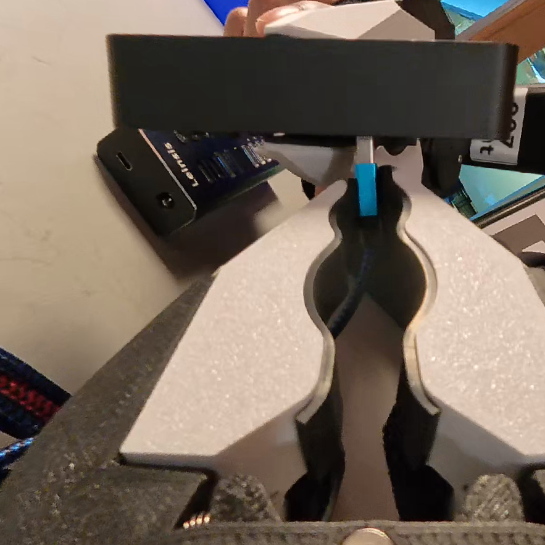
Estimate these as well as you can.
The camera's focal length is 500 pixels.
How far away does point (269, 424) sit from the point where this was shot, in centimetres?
Approximately 7.1 cm.

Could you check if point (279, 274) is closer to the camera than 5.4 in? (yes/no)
yes

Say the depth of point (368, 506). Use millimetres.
Somewhere near 266 mm.

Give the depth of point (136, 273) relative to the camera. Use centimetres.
I'd estimate 21.5 cm.

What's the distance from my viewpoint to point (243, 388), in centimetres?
Close to 7.7 cm.

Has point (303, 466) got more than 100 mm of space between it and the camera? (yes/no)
no

